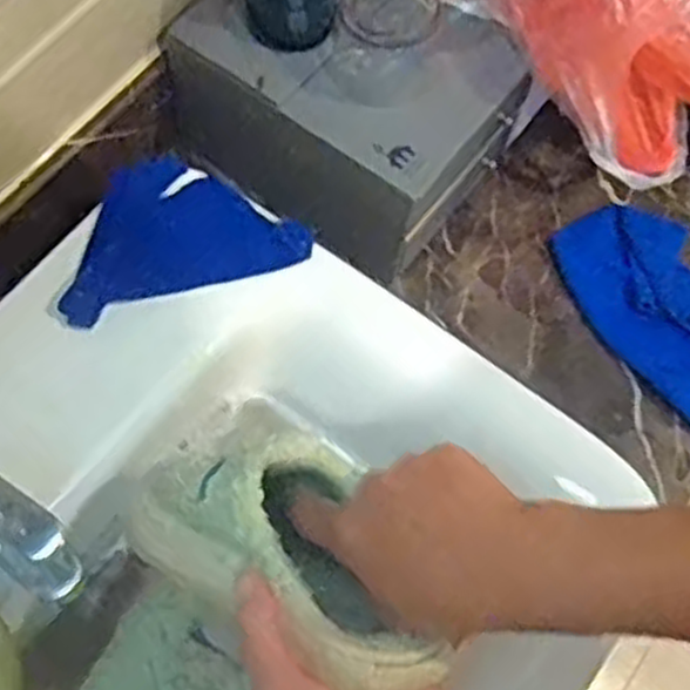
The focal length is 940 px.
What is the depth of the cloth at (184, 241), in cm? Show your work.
Endpoints: (55, 307), (307, 230)
Real span: about 18.2 cm
Apparent span = sqrt((307 - 55)^2 + (307 - 230)^2) = 264 px
Distance = focal length * real span / apparent span = 940 * 18.2 / 264 = 64.8 cm
